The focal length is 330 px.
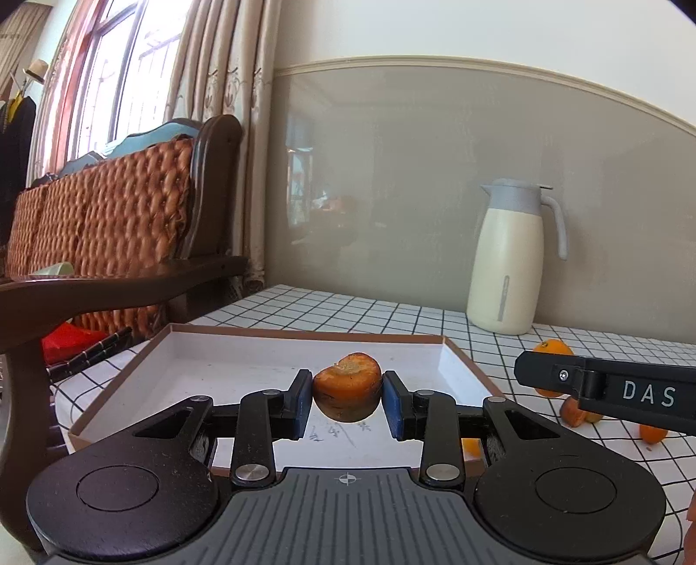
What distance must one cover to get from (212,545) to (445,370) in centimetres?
35.5

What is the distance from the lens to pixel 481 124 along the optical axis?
1.883ft

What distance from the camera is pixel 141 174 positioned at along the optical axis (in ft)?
2.108

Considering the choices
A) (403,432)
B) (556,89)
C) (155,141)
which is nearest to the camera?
(403,432)

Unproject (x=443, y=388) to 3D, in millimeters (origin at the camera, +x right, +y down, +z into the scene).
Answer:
(106, 97, 342)

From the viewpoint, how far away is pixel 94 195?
0.726 m

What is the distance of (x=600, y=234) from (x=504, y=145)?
0.286m

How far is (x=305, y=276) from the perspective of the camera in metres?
0.771

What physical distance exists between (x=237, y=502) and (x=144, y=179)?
0.825m

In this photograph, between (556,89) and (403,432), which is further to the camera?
(556,89)

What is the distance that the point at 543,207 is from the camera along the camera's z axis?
567 mm

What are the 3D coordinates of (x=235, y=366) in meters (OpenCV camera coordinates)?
(-0.129, 0.075, 0.355)

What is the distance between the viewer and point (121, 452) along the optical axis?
0.186 ft

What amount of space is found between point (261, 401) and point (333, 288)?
2.171 feet

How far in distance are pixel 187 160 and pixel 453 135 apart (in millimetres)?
575

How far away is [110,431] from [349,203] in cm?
63.3

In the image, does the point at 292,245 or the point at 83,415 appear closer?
the point at 83,415

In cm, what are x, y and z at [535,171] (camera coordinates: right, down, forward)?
(39.2, -27.2, 56.2)

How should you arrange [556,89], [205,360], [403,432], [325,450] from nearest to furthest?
[403,432] < [325,450] < [205,360] < [556,89]

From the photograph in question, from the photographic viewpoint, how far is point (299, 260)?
0.768 metres

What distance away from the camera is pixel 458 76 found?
0.560 metres

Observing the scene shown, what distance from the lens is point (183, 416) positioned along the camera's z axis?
0.083 m

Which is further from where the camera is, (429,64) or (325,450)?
(429,64)
